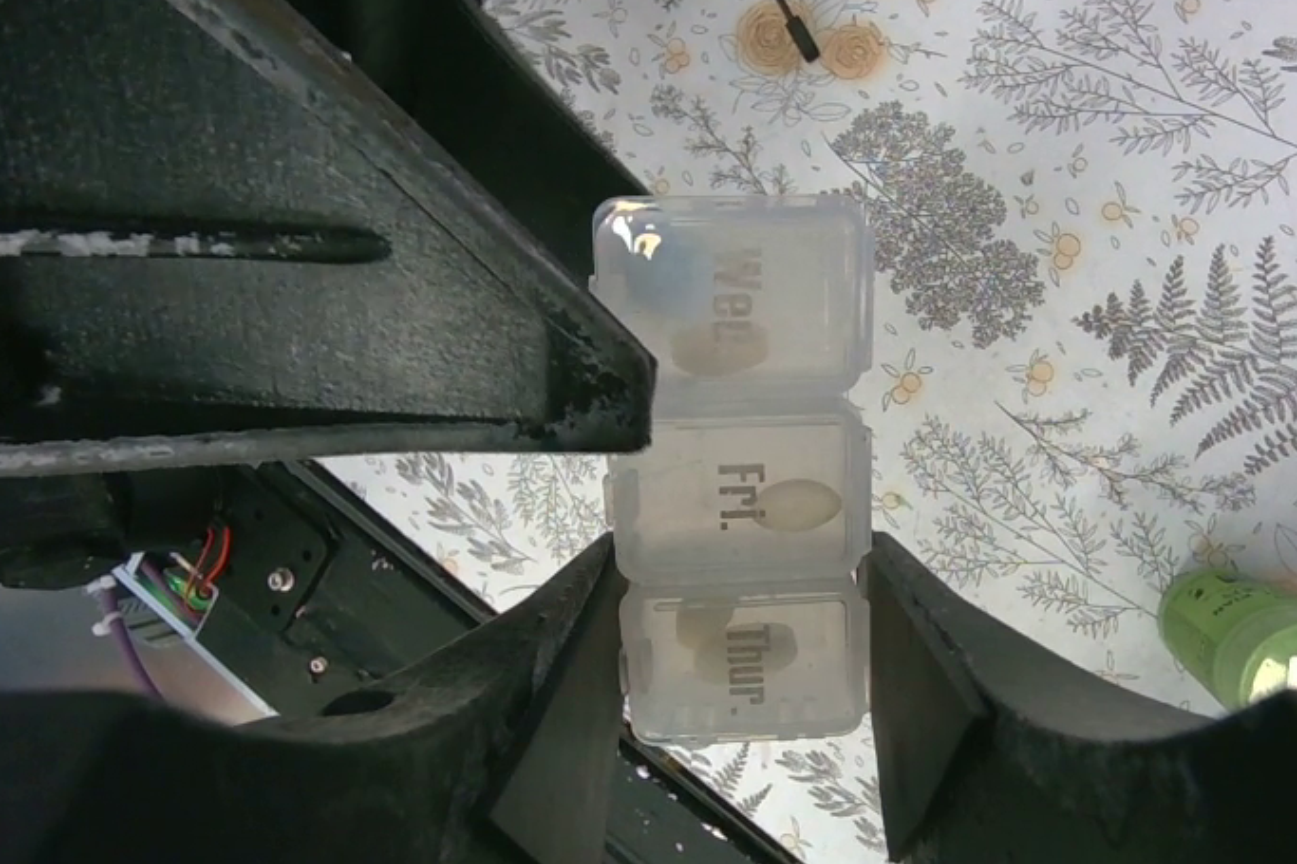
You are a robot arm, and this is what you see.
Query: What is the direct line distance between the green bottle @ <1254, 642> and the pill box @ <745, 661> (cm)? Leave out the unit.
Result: 23.3
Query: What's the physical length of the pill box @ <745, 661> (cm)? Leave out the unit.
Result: 3.7
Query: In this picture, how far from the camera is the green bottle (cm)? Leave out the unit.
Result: 27.7
